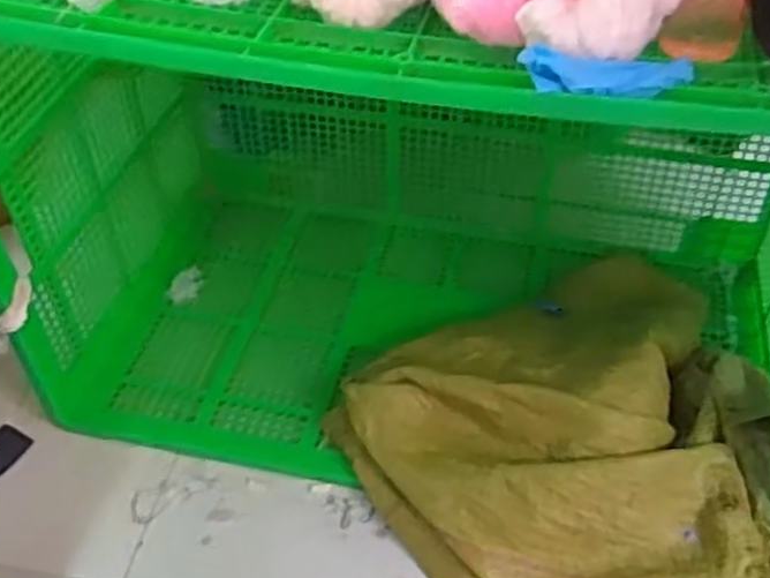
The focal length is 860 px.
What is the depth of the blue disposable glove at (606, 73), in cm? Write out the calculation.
Edge pixels: (517, 59), (693, 77)
Actual size ≈ 14.3 cm
Apparent size = √((693 - 517)² + (77 - 59)²) = 177 px
Depth = focal length × actual size / apparent size = 860 × 14.3 / 177 = 69.5 cm
